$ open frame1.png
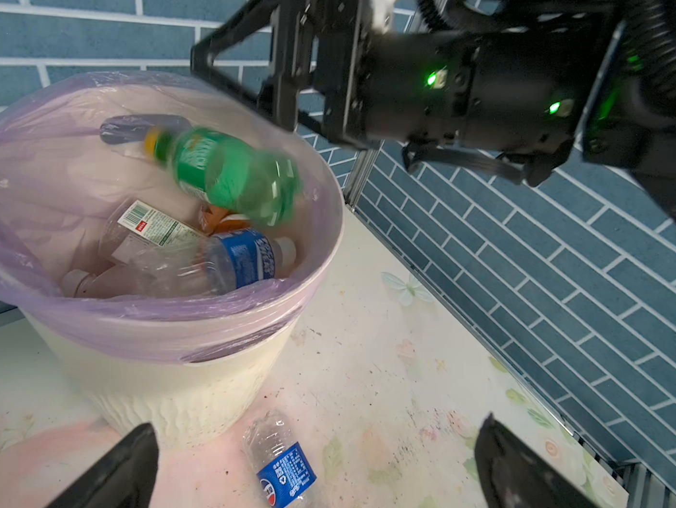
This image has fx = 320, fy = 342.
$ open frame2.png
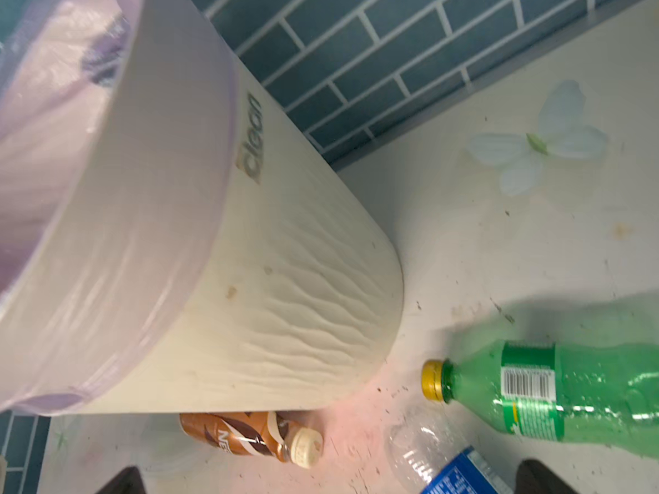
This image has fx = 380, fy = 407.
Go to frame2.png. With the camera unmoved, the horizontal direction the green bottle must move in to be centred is left.
